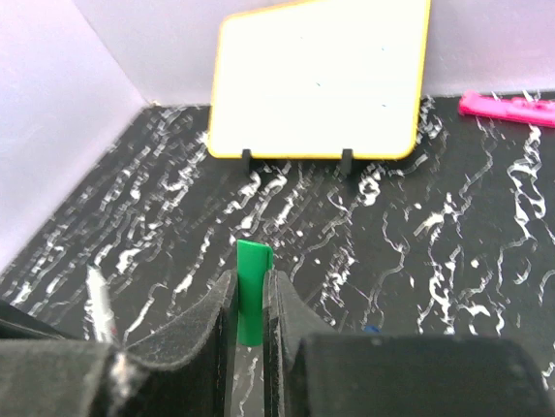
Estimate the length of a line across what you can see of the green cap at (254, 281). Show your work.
Actual size ≈ 4.2 cm
Opposite edges: (254, 241), (254, 346)
Size in the image = 346 − 241 = 105 px
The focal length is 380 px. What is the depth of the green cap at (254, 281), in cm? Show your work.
Depth = focal length × actual size / size in the image = 380 × 4.2 / 105 = 15.2 cm
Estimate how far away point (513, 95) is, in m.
0.469
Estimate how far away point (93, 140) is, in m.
0.772
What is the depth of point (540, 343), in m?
0.296
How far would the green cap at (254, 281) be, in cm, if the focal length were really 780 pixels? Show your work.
Depth = focal length × actual size / size in the image = 780 × 4.2 / 105 = 31.2 cm
